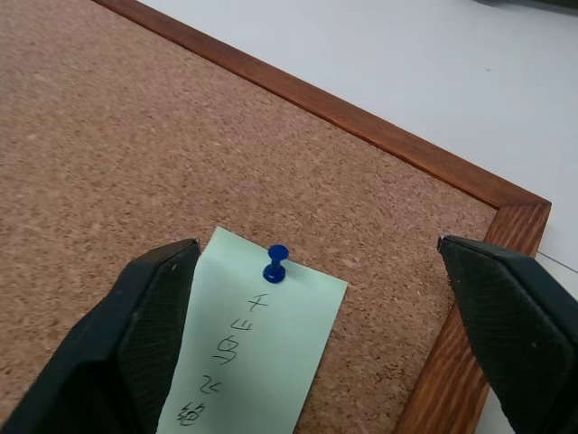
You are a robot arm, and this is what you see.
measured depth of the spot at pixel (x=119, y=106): 16.9 cm
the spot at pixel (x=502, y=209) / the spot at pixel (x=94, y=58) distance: 21.8 cm
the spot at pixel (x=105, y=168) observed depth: 14.5 cm
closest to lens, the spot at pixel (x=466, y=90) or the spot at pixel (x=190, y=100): the spot at pixel (x=190, y=100)
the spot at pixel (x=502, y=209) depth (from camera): 14.9 cm
